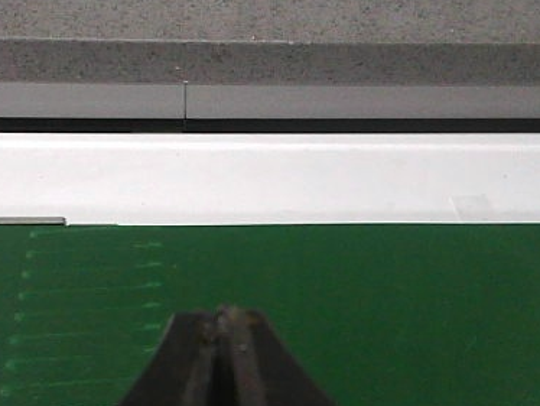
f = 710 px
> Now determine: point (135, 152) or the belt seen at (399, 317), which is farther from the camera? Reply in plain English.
Seen from the camera, of point (135, 152) and the belt seen at (399, 317) the further one is point (135, 152).
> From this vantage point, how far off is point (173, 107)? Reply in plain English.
In camera coordinates, point (173, 107) has a depth of 0.608 metres.
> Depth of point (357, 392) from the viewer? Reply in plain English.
Looking through the camera, point (357, 392) is about 0.376 metres away.
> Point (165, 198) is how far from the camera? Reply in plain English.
The range from the camera to point (165, 198) is 0.550 metres.
